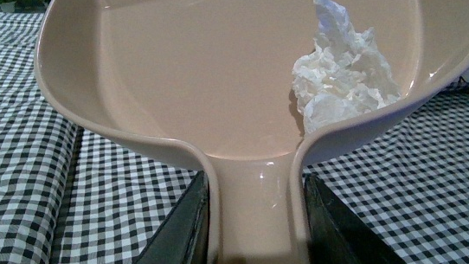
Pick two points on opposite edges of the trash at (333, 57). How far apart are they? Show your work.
Real span ~ 4.0 cm
Edges: (292, 73), (376, 41)
Span in the image = sqrt((376 - 292)**2 + (73 - 41)**2) = 90 px
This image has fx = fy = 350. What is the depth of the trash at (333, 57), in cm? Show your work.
Distance = focal length * real span / span in the image = 350 * 4.0 / 90 = 15.6 cm
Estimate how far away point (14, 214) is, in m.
0.398
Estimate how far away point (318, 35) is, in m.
0.169
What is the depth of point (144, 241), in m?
0.460
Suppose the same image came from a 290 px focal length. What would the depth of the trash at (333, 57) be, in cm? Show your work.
Distance = focal length * real span / span in the image = 290 * 4.0 / 90 = 12.9 cm
